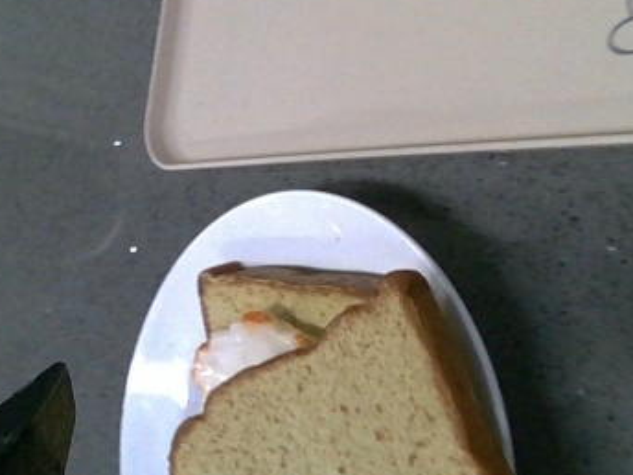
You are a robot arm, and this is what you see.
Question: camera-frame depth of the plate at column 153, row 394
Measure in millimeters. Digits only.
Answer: 386

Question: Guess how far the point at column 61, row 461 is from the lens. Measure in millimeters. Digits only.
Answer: 97

